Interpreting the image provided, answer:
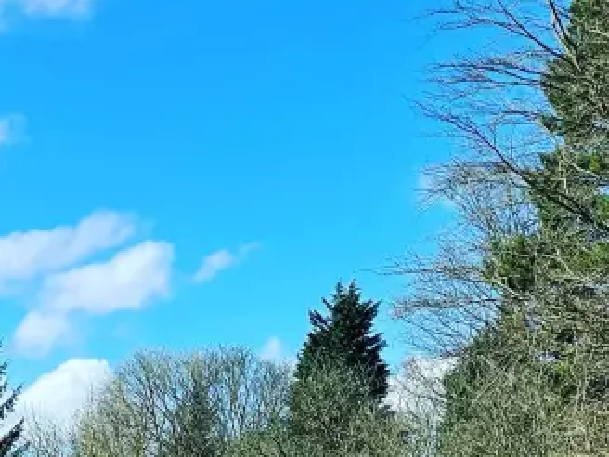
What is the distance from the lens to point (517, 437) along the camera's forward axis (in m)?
19.9

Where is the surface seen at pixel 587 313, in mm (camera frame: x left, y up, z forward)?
(-2580, -754, 10710)

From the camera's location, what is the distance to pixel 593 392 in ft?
38.7

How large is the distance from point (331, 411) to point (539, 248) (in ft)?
86.2

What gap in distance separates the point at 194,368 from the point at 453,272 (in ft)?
130

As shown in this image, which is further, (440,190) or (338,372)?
(338,372)

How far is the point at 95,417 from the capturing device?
49.2 m

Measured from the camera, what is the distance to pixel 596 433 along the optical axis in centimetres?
1146

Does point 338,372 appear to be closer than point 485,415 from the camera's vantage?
No

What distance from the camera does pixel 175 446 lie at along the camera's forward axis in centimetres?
4746

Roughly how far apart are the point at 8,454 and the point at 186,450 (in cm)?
1603

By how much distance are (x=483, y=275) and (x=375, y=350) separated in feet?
123

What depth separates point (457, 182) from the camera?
447 inches

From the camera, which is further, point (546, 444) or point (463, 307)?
point (546, 444)

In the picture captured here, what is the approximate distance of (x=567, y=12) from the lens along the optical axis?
11568 mm

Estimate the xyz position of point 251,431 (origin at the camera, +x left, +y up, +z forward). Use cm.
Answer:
(216, -804, 4608)

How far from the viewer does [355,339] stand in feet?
156

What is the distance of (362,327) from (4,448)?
20376mm

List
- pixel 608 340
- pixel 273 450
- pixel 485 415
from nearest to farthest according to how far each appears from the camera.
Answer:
pixel 608 340
pixel 485 415
pixel 273 450

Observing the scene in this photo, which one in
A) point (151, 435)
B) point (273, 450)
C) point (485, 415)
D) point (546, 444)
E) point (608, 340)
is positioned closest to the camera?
point (608, 340)

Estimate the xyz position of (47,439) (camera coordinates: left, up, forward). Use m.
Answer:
(10.99, -8.93, 48.67)

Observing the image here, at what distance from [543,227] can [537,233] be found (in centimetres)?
64

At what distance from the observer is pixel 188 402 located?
161 feet
